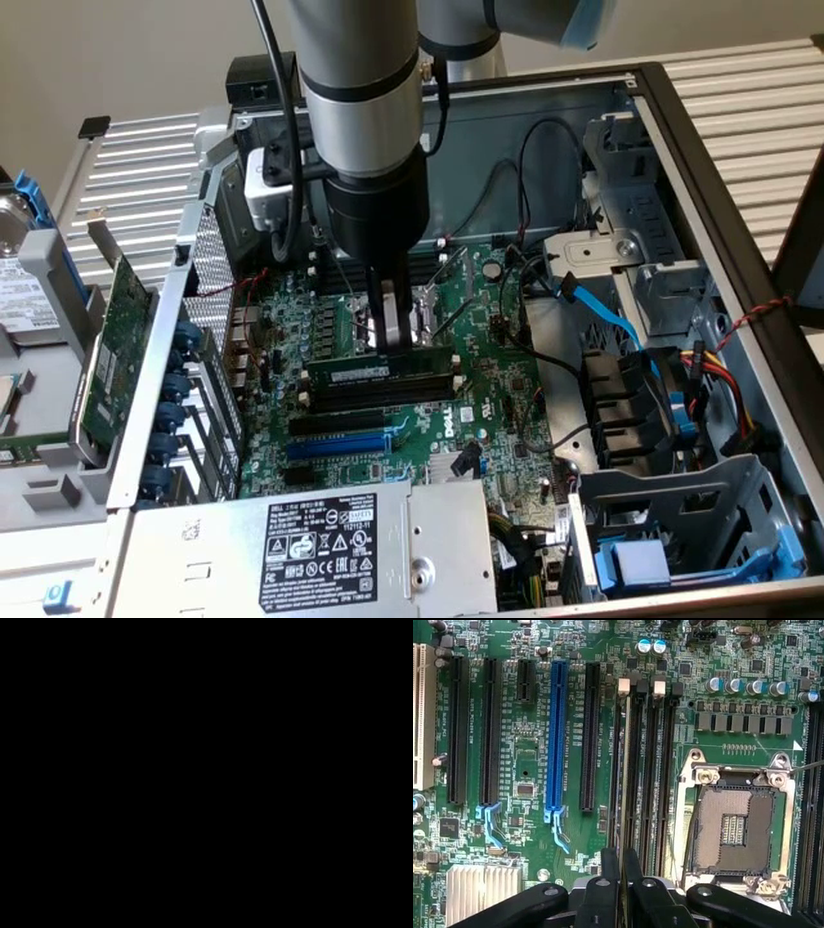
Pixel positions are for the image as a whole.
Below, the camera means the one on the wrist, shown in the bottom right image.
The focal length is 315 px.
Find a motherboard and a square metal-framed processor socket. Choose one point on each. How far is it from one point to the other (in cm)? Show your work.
Motherboard: pixel (603, 626), depth ≈ 19.6 cm
Square metal-framed processor socket: pixel (735, 830), depth ≈ 20.2 cm
Difference in the image plane ≈ 15.5 cm
Depth difference = 20.2 - 19.6 = 0.6 cm
Total distance = √(difference in the image plane² + depth difference²) = √(15.5² + 0.6²) = 15.5 cm
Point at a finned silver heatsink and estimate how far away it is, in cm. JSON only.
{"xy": [483, 893], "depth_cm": 19.7}
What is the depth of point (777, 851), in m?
0.20
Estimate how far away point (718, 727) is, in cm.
19.4
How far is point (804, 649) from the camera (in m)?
0.20
